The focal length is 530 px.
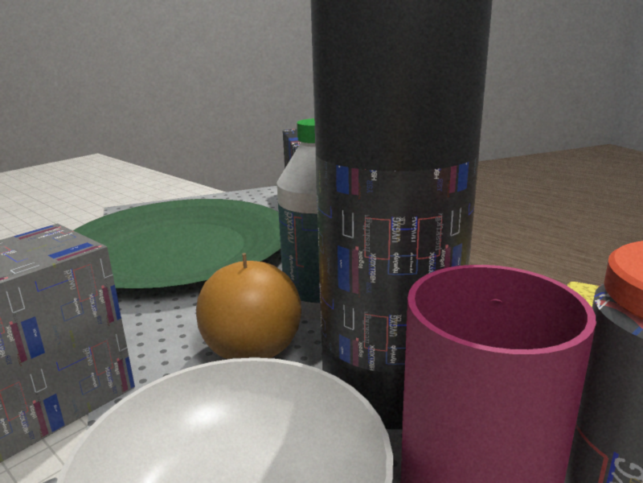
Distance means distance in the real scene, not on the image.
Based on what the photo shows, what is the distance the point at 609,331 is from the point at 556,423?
4.5 cm

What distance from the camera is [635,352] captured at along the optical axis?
8.28 inches

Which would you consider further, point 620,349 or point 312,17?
point 312,17

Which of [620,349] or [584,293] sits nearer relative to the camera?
[620,349]

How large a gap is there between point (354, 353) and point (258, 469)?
8.0cm

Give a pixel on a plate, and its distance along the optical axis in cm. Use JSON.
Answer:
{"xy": [183, 240], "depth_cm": 57.9}

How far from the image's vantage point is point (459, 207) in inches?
10.61

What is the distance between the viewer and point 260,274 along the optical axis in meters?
0.36

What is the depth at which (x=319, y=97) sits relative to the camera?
265mm

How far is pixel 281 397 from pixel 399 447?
0.238 ft

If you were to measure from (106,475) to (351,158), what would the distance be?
19.7 cm

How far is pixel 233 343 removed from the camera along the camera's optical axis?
13.53 inches

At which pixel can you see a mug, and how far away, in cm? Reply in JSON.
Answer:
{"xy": [491, 389], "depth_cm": 20.1}

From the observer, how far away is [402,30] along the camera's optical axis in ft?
0.75

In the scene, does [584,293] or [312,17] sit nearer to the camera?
[312,17]

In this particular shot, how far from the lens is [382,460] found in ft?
0.83

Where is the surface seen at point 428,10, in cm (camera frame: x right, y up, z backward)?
(4.5, 9.7, -22.5)

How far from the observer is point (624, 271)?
21.6 centimetres

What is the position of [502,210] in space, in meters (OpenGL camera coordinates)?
(0.921, 0.157, -2.709)
